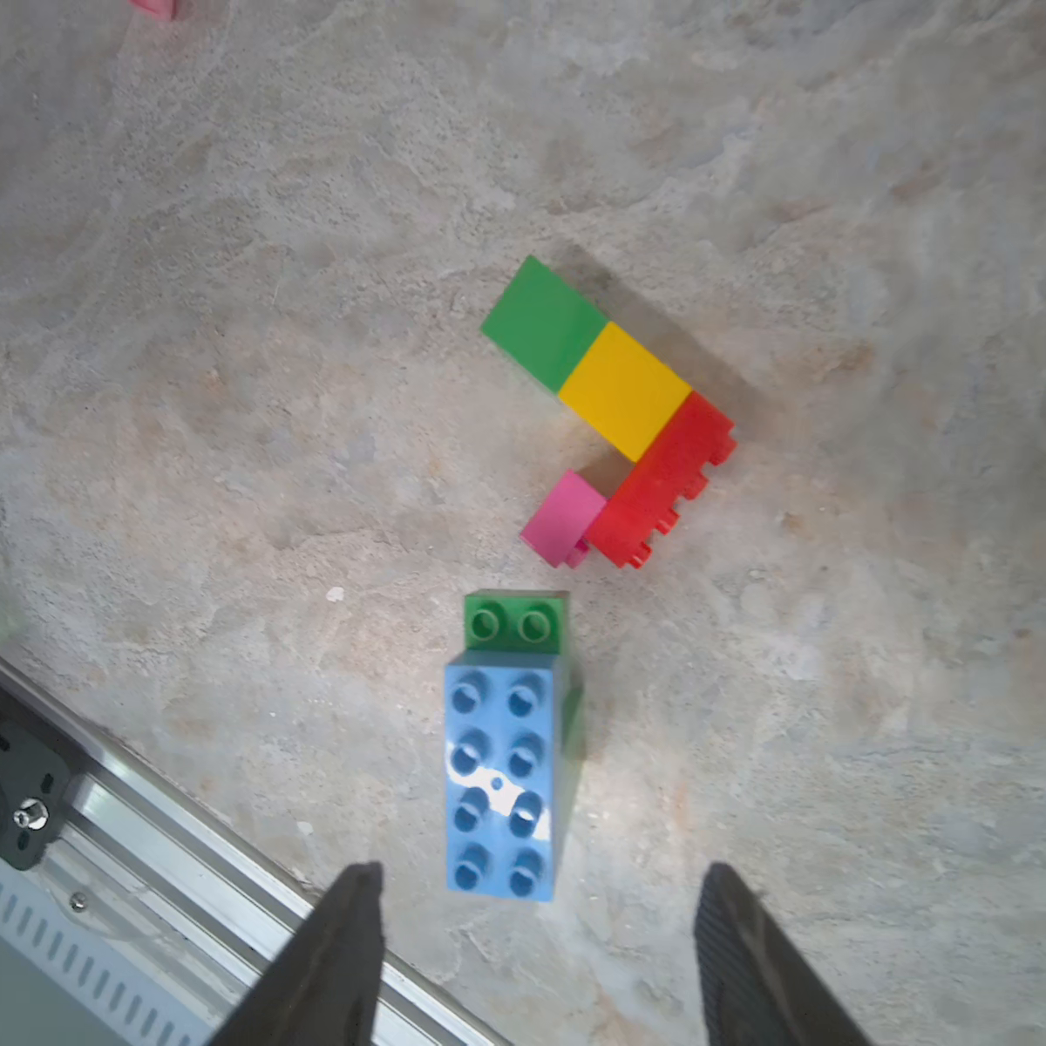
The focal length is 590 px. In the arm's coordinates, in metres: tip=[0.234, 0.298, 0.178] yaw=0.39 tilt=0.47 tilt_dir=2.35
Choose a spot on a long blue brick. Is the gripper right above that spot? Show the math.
Long blue brick: pixel (502, 779)
Going straight down, the gripper lands at: (613, 663)
Offset right in the image ≈ -0.024 m
Offset up in the image ≈ -0.012 m
Image right, in the arm's axes = (cos(yaw), sin(yaw)) = (cos(0.39), sin(0.39)) = (0.925, 0.380)
Image up, in the arm's axes = (-sin(yaw), cos(yaw)) = (-0.380, 0.925)
Move = offset right × image right + offset up × image up = -0.024 × (0.925, 0.380) + (-0.012) × (-0.380, 0.925) = (-0.018, -0.020) m
Goal = tip + move = (0.234, 0.298) + (-0.018, -0.020) = (0.216, 0.278) m
Length of the move = √((-0.018)² + (-0.020)²) = 0.027 m
Lined up (within 0.02 m)? 0.027 ≥ 0.02, so no
